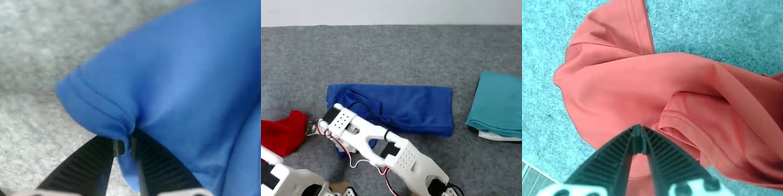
If I'm looking through this camera, how far away is the blue shirt @ (183, 80)?
1. 12.5 cm
2. 8.7 cm
3. 6.1 cm
4. 4.3 cm

2.

Estimate the camera's range to the spot at (153, 147).
1. 6.0 cm
2. 10.5 cm

2.

Tell me the distance from the viewpoint to the spot at (199, 7).
1. 6.9 cm
2. 27.8 cm
3. 3.5 cm
4. 13.9 cm

1.

